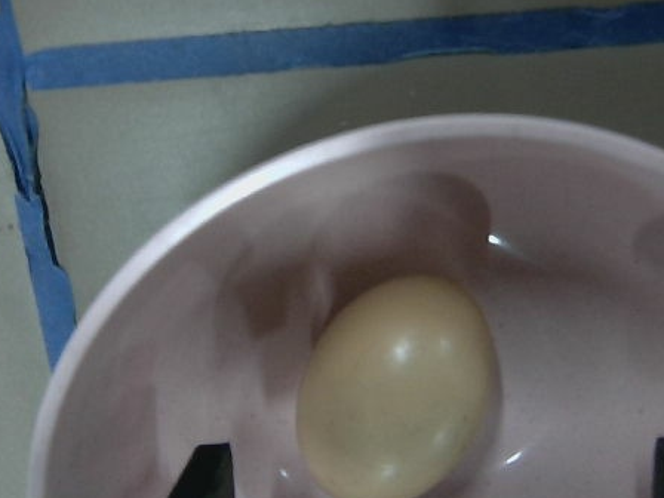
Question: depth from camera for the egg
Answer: 14.8 cm

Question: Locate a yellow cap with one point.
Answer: Not visible

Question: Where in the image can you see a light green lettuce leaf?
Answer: No light green lettuce leaf in view

